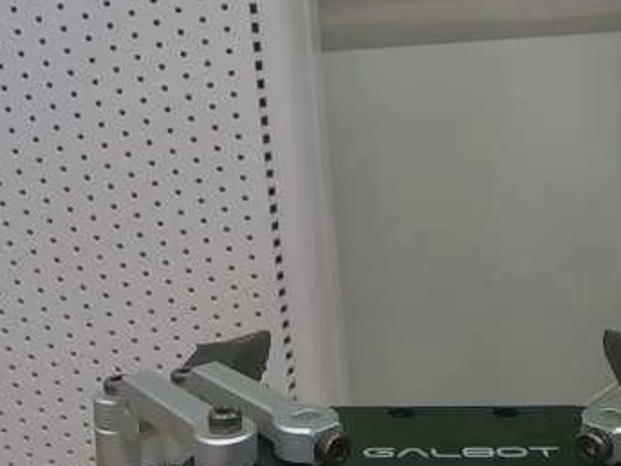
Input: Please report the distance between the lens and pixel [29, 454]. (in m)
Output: About 0.635 m.
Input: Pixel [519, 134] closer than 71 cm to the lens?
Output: no
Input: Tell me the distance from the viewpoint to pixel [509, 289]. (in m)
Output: I'd say 1.099 m.
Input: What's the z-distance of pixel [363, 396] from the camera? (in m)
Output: That's 1.171 m.
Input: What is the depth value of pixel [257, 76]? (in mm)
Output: The camera is 530 mm from pixel [257, 76].
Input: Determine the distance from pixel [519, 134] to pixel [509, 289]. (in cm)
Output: It's about 24.7 cm.
